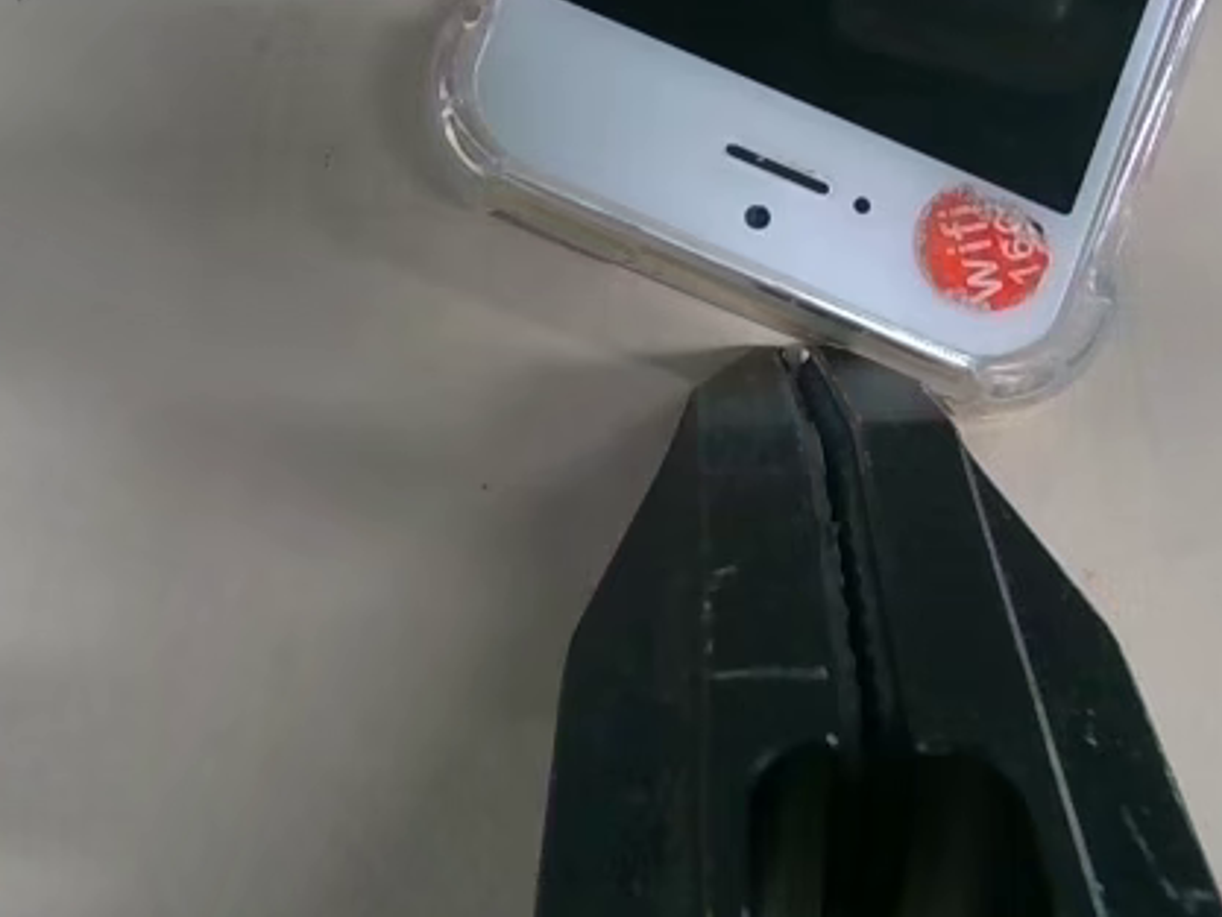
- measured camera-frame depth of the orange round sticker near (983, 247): 10 cm
